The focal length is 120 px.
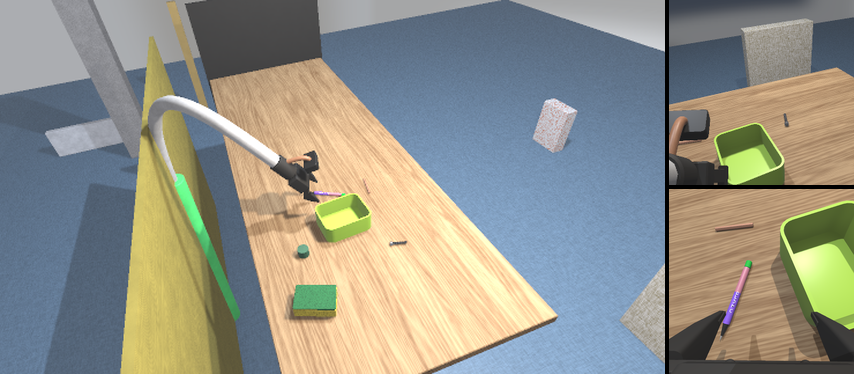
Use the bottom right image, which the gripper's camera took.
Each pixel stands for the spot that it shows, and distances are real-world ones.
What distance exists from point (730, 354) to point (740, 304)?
0.238 feet

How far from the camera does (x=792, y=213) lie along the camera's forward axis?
235mm

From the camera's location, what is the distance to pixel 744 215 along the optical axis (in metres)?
0.25

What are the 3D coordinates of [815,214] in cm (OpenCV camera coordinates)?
(7.7, -9.6, 16.0)

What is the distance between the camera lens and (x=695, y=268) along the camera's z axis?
225 mm

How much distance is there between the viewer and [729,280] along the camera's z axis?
0.21 m

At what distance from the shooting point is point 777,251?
212 millimetres

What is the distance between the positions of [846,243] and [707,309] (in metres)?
0.26

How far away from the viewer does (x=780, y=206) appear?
24.5 centimetres

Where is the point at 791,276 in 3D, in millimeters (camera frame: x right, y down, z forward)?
(45, -8, 171)

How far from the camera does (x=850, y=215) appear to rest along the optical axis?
16.7 centimetres

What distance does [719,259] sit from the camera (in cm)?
22.5

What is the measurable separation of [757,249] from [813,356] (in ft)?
0.63

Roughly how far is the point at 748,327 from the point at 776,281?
85 mm

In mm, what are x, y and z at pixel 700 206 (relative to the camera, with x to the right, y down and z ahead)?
(-140, -174, 278)

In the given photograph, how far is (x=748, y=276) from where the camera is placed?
20.5 centimetres
